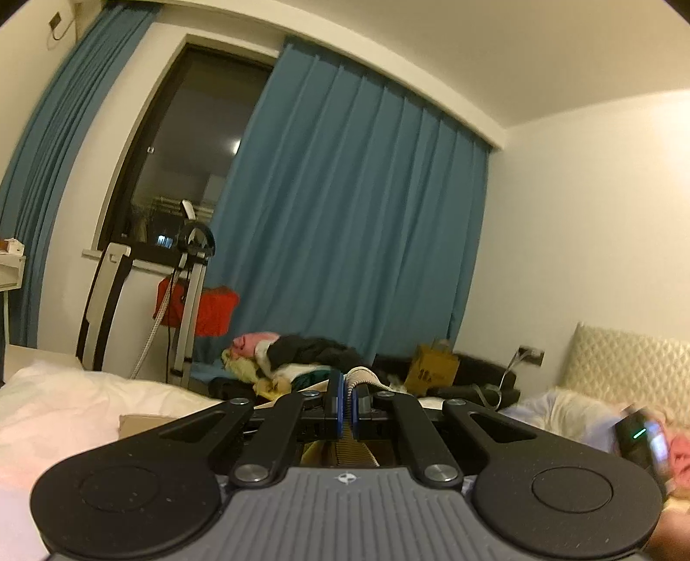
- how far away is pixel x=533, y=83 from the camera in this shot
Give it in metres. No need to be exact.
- 1.6 meters
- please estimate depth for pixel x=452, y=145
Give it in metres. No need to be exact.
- 2.1 meters
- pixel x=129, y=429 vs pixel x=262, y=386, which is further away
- pixel x=262, y=386
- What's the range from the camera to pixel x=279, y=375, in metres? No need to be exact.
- 1.3 meters
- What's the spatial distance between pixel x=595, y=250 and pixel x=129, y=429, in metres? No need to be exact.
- 2.0 meters
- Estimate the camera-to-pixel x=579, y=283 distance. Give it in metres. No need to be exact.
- 1.4 meters
